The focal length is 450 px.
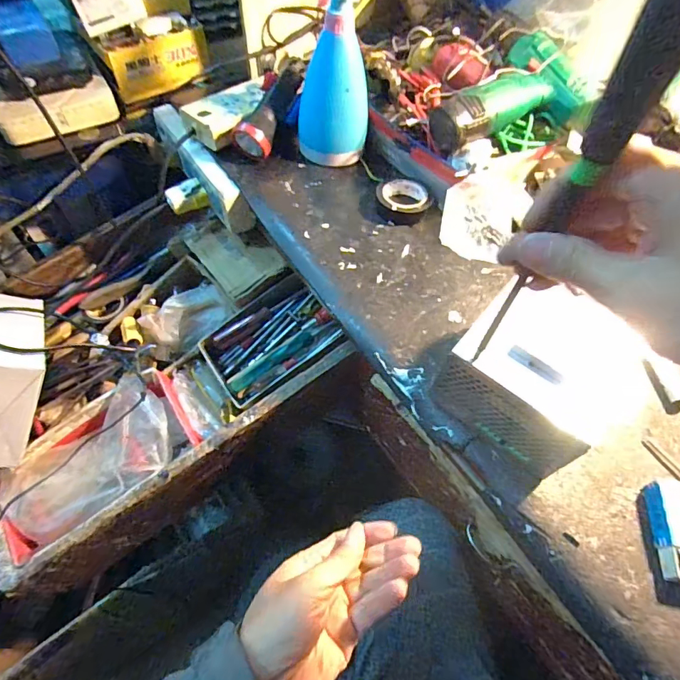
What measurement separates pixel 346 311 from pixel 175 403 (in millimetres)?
228

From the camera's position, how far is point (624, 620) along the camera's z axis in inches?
11.86

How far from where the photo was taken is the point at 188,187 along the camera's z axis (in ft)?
1.863

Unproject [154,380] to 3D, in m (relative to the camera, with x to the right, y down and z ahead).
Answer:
(-0.214, 0.047, 0.515)

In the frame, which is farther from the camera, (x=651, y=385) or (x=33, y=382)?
(x=33, y=382)

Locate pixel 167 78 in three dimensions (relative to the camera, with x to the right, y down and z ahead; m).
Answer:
(-0.241, -0.366, 0.626)

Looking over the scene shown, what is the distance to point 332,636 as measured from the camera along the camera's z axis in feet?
0.955

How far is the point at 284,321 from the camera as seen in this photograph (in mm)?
564

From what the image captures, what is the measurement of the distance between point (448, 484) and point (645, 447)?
0.171 m

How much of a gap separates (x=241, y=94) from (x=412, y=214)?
0.927 ft

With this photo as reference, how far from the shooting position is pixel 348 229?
495 millimetres

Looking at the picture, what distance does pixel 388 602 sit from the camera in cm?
28.4

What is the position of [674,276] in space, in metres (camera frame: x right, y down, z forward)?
(0.130, -0.025, 0.174)

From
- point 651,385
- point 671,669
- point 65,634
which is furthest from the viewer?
point 65,634

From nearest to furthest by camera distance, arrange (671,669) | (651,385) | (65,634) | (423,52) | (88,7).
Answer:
(671,669) < (651,385) < (88,7) < (423,52) < (65,634)

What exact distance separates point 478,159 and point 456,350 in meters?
0.265

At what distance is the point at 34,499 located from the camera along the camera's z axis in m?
0.472

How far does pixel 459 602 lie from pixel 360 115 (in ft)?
1.734

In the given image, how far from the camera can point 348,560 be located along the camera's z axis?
0.312 metres

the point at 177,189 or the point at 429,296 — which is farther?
the point at 177,189

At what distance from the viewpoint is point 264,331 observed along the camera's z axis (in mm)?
561

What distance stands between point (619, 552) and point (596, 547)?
0.017 metres

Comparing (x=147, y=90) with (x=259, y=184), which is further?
(x=147, y=90)
